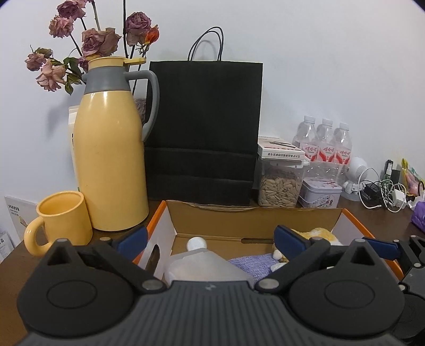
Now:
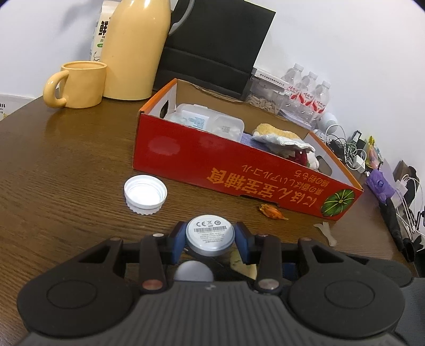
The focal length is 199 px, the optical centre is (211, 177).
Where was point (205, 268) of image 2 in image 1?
out of view
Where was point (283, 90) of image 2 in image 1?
[300, 162]
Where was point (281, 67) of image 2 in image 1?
[289, 125]
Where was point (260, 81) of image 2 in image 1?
[271, 161]
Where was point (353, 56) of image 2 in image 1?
[361, 77]
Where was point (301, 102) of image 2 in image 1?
[323, 161]
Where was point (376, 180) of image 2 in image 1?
[422, 215]
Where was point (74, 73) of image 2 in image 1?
[49, 220]
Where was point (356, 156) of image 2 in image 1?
[394, 191]
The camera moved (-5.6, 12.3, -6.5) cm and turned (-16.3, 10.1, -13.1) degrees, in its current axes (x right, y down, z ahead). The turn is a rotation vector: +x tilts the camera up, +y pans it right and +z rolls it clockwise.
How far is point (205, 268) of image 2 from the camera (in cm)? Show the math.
Same point in image 1: out of view, so can't triangulate
Estimated depth ≈ 13.7 cm
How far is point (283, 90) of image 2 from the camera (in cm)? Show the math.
Same point in image 1: (300, 162)
Lens distortion: too large to triangulate
Estimated depth ≈ 47.3 cm
